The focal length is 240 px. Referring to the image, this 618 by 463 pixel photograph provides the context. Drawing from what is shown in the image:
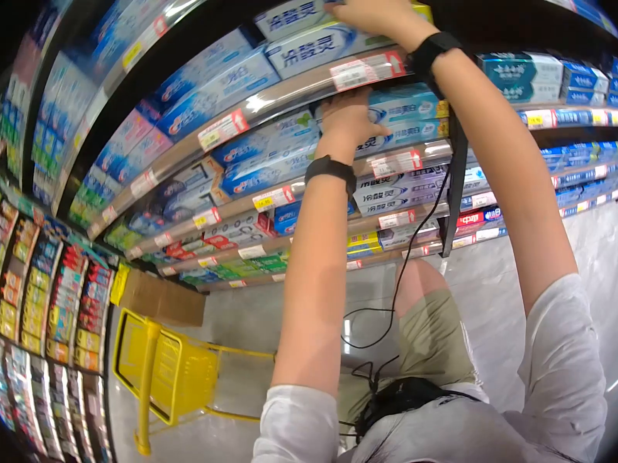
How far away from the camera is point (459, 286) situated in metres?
0.681

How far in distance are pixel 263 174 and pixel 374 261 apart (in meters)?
0.504

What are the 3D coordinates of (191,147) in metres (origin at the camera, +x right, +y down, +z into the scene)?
(-0.210, -0.151, 0.369)

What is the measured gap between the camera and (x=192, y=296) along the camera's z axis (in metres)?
1.067

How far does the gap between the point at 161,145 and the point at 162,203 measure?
0.259 meters

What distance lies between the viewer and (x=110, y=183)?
42.6 cm

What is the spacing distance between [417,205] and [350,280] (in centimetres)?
47.4

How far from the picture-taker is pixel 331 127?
11.95 inches

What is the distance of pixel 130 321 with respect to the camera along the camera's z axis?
67.3 centimetres

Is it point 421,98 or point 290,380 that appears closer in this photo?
point 290,380

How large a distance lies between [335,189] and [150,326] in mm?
444

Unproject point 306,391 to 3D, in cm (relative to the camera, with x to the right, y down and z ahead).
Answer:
(-0.3, 13.5, 16.8)

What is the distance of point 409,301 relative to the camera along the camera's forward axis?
1.751 ft

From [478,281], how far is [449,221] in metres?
0.295

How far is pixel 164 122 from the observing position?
0.321 m

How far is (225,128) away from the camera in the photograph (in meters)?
0.329

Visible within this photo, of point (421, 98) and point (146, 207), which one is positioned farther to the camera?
point (146, 207)

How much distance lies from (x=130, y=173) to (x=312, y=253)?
47.0cm

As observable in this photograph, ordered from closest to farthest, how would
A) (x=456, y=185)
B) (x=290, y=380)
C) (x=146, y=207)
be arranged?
(x=290, y=380), (x=456, y=185), (x=146, y=207)

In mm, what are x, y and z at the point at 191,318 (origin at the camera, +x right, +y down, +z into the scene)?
(-647, 473, 1125)

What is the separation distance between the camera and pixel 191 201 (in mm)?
530

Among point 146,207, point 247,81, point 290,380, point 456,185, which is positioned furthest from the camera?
point 146,207
